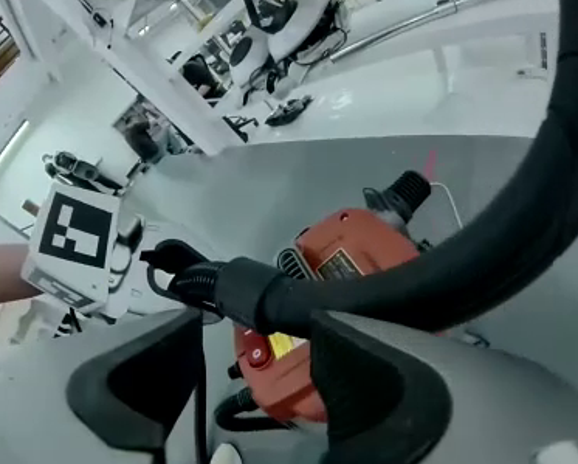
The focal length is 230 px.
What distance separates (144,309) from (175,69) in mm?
1529

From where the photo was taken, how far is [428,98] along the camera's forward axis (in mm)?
983

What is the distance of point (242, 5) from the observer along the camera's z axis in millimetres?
601

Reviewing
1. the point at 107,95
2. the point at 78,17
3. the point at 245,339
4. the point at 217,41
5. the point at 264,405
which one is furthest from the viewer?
the point at 107,95

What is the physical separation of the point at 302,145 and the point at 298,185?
0.942ft

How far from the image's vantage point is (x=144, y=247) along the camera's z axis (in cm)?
20.6

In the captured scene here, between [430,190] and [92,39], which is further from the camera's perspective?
[92,39]

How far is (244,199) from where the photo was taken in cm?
123.7

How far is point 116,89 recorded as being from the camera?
351.5 centimetres

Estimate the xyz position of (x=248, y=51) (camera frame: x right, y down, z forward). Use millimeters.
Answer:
(-181, -896, 946)

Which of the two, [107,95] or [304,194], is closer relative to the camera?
[304,194]

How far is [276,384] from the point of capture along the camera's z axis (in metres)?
0.243

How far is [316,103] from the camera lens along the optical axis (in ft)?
5.126

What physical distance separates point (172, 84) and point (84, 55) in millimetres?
4401

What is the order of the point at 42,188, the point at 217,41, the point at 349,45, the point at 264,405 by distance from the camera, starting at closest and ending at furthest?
the point at 264,405
the point at 349,45
the point at 217,41
the point at 42,188

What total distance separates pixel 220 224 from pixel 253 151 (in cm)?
56.3

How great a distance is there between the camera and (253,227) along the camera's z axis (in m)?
1.075

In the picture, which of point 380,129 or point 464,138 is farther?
point 380,129

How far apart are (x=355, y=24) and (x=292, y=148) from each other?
2.244 ft

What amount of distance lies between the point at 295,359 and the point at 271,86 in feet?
3.461

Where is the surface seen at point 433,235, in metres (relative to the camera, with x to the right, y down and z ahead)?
(0.408, 0.018, 0.628)

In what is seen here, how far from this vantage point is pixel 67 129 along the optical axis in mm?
3013

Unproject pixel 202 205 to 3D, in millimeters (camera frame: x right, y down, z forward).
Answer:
(-579, -168, 1484)
